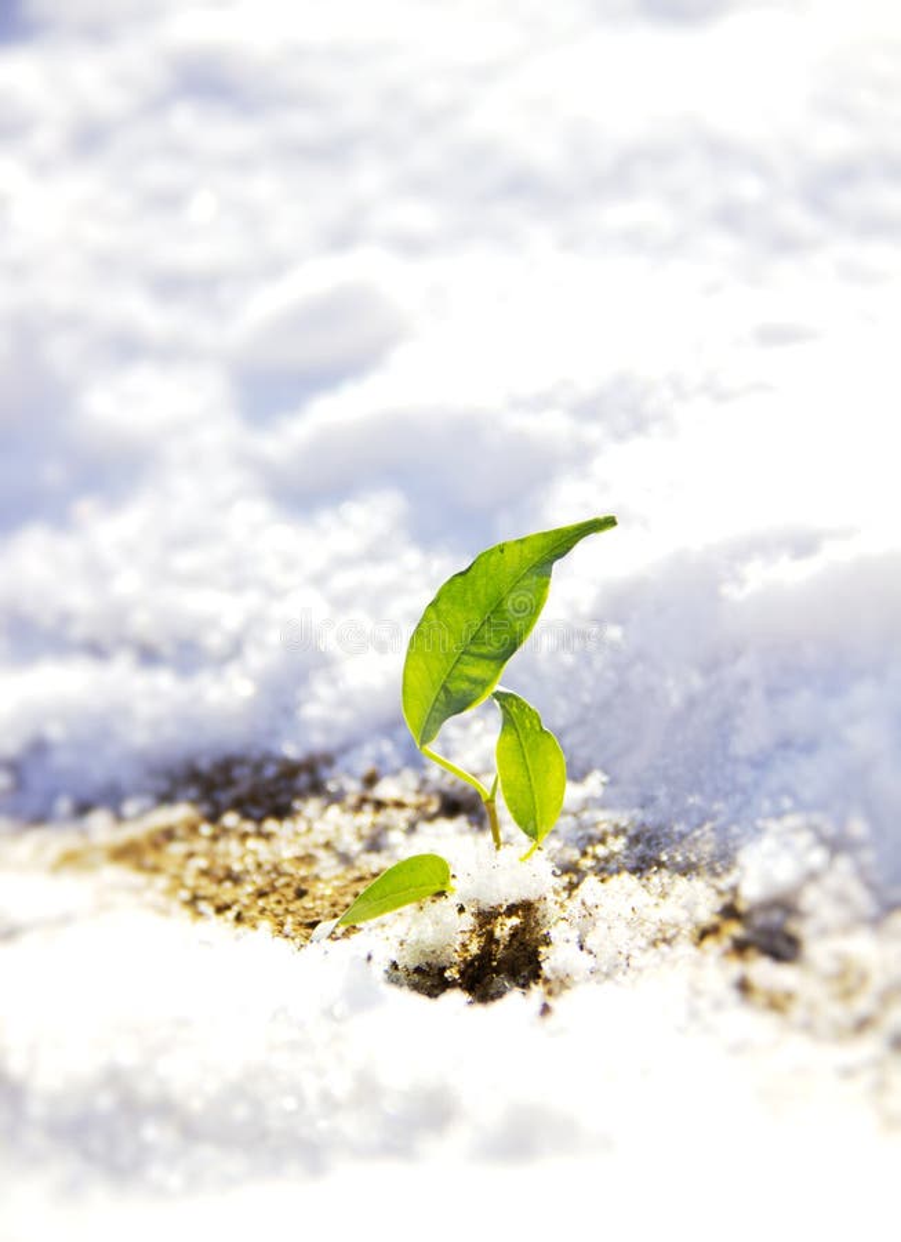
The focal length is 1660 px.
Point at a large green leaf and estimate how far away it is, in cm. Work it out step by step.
Pixel: (480, 625)
Opposite edges: (406, 719), (593, 518)
Size in the image = √((593 − 406)² + (719 − 518)²) = 275 px
Physical size ≈ 6.9 cm
Depth = focal length × physical size ÷ size in the image = 1660 × 6.9 ÷ 275 = 41.7 cm
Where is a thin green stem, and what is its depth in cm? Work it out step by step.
Pixel: (476, 787)
Opposite edges: (429, 747), (500, 848)
Size in the image = √((500 − 429)² + (848 − 747)²) = 123 px
Physical size ≈ 3.2 cm
Depth = focal length × physical size ÷ size in the image = 1660 × 3.2 ÷ 123 = 43.2 cm
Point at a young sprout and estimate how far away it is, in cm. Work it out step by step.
Pixel: (464, 682)
Opposite edges: (431, 893), (526, 537)
Size in the image = √((526 − 431)² + (893 − 537)²) = 368 px
Physical size ≈ 9.3 cm
Depth = focal length × physical size ÷ size in the image = 1660 × 9.3 ÷ 368 = 42.0 cm
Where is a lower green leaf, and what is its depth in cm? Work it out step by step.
Pixel: (529, 766)
Opposite edges: (509, 690), (544, 838)
Size in the image = √((544 − 509)² + (838 − 690)²) = 152 px
Physical size ≈ 3.9 cm
Depth = focal length × physical size ÷ size in the image = 1660 × 3.9 ÷ 152 = 42.6 cm
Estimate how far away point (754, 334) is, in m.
0.628
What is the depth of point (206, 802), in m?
0.553
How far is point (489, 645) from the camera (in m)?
0.414
